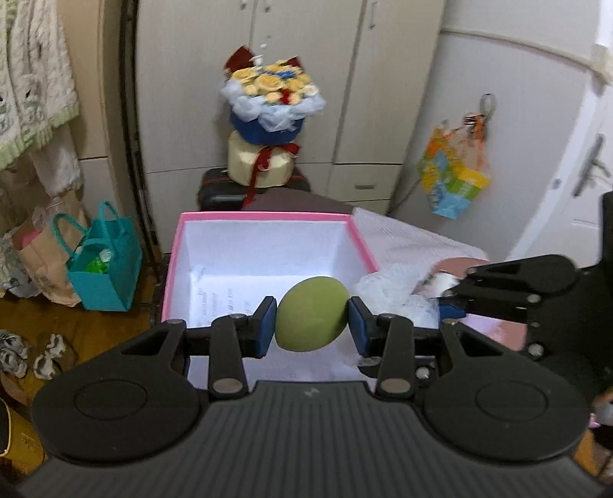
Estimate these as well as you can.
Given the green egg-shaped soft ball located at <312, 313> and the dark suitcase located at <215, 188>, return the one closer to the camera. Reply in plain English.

The green egg-shaped soft ball is the nearer one.

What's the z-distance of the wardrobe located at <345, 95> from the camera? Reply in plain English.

About 90.5 cm.

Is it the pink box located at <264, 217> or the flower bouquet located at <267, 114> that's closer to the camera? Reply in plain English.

That's the pink box.

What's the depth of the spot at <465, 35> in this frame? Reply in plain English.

I'd estimate 73.3 cm.

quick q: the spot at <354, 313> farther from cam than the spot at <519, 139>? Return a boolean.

false

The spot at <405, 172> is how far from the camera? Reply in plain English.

Estimated at 122.3 cm.

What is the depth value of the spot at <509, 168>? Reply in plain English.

Around 67.2 cm.

